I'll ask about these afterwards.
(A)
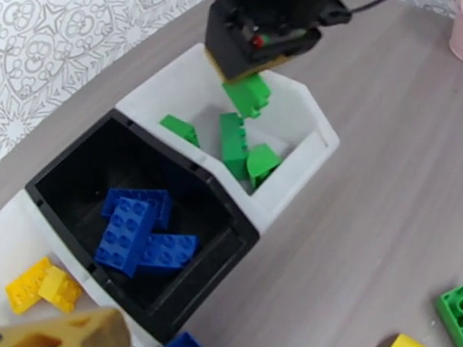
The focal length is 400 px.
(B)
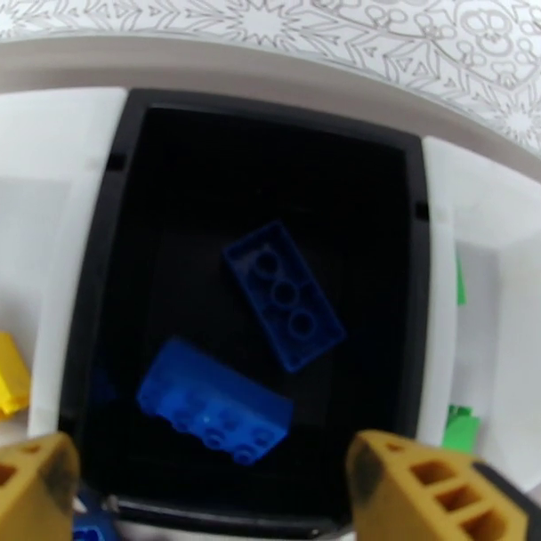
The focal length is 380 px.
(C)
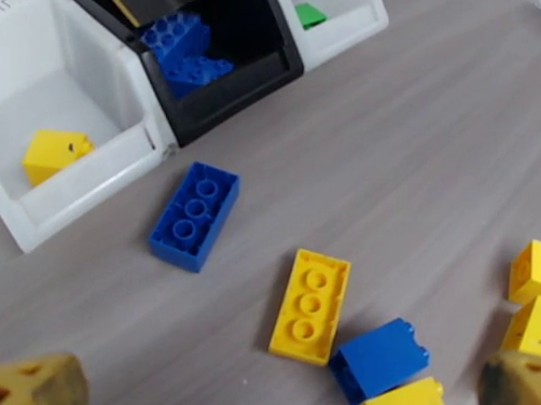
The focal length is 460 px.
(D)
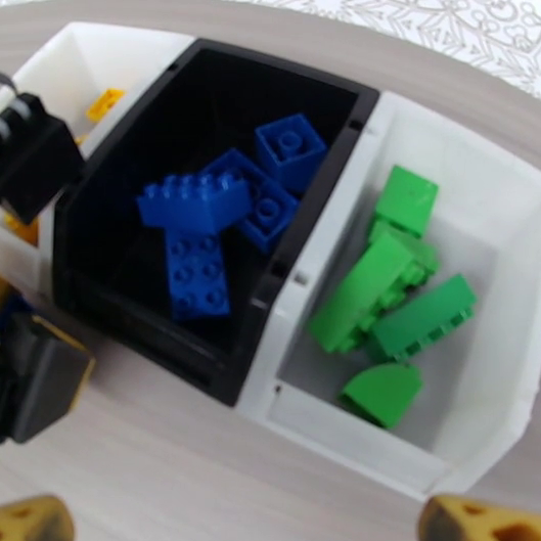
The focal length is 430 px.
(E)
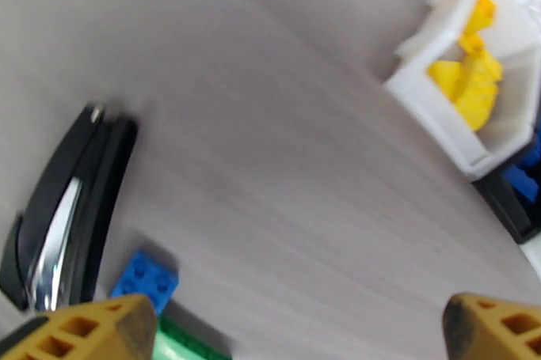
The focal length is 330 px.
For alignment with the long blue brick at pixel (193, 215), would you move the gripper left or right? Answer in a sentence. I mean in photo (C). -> Pretty sure it's left.
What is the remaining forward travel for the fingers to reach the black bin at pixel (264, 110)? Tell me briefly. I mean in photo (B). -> Something like 8.2 cm.
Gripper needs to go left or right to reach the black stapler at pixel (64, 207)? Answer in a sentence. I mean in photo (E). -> The answer is left.
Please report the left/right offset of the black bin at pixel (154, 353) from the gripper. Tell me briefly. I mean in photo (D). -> Roughly 5.1 cm left for the black bin at pixel (154, 353).
